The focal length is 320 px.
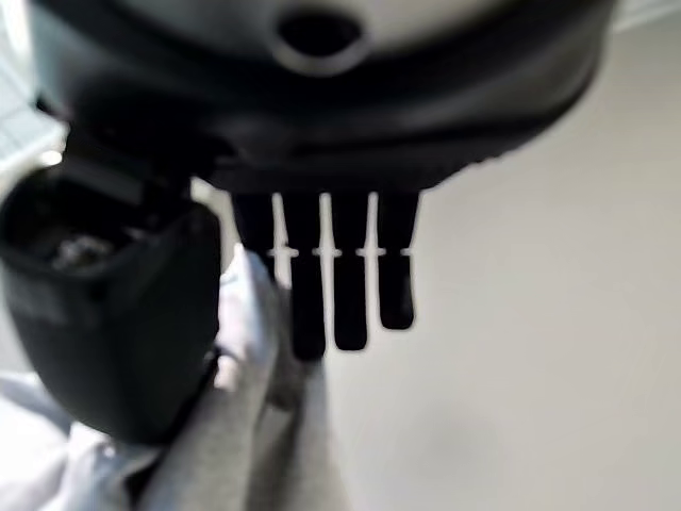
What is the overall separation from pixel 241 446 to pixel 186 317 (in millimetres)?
39

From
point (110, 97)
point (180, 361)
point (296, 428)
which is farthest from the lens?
point (296, 428)

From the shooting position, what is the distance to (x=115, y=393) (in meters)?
0.067

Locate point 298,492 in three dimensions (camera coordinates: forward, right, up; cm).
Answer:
(9.3, -1.2, -6.5)

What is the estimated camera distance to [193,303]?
7.1 cm

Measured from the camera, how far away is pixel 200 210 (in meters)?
0.064

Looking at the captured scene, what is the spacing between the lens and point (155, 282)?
0.202 ft

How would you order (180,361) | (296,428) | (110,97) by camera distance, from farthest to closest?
(296,428) > (180,361) > (110,97)

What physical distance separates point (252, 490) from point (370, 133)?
0.099 metres

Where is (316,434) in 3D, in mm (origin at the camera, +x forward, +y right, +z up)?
(101, -7, -53)

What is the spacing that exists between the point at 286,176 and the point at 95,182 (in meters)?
0.035

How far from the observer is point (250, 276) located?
109mm

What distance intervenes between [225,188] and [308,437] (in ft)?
0.254

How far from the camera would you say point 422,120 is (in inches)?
2.22

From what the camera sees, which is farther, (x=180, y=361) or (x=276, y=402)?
(x=276, y=402)

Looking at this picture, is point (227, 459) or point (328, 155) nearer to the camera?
point (328, 155)

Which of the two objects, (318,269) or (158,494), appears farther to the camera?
(318,269)

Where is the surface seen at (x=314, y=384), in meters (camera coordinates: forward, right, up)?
(0.108, -0.009, -0.040)

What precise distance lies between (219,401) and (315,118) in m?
0.075

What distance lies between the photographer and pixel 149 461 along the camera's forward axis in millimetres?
78

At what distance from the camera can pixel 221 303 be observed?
102 mm

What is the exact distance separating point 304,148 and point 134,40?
2.9 centimetres

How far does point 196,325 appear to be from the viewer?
74 mm
